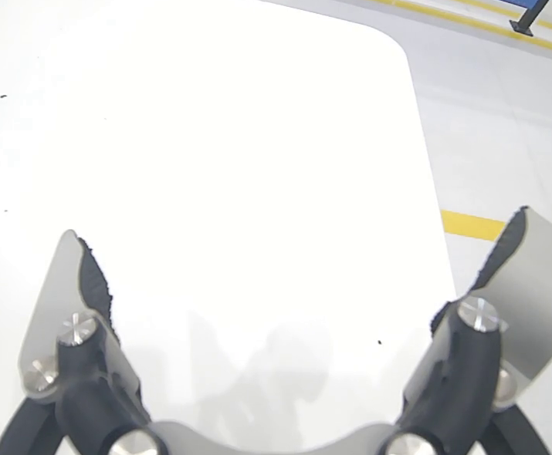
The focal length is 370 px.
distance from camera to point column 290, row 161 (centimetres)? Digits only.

29.3

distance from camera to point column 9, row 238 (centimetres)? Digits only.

21.8

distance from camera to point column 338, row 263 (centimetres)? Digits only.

25.4

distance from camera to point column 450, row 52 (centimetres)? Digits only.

194.5

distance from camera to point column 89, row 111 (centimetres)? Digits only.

28.1

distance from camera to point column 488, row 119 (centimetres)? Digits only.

167.9

